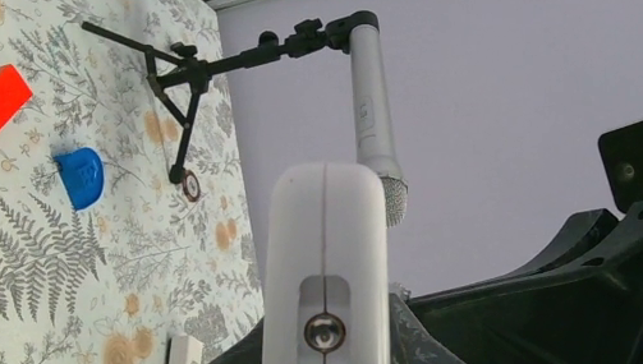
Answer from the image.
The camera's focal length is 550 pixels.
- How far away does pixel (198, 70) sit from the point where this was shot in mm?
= 616
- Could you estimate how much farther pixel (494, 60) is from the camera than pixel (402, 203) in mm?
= 357
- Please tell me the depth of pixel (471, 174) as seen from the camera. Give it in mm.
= 812
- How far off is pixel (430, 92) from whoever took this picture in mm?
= 840
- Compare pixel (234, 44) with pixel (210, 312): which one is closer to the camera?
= pixel (210, 312)
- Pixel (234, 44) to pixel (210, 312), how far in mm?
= 458
